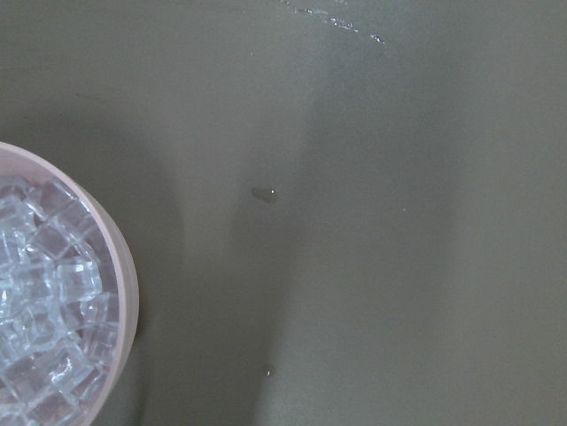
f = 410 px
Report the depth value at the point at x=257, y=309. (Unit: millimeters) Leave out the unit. 316
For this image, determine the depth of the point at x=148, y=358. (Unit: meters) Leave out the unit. 0.315
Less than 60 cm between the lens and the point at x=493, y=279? Yes.
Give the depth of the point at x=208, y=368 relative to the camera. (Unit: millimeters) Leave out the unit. 313
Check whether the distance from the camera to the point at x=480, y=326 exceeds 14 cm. Yes.
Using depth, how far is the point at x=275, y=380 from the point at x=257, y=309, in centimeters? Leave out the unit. 5.4
